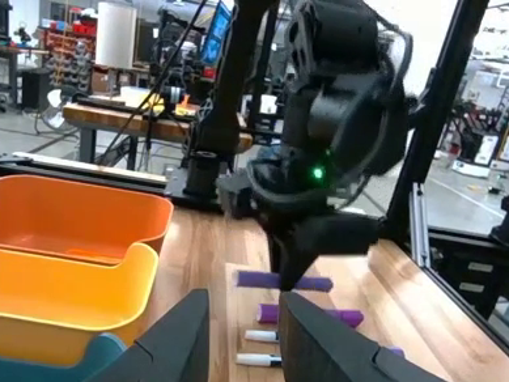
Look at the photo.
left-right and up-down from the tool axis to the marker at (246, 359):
right by 19 millimetres, down by 188 millimetres
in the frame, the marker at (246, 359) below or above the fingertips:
below
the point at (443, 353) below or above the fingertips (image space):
below
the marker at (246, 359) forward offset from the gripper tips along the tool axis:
239 millimetres
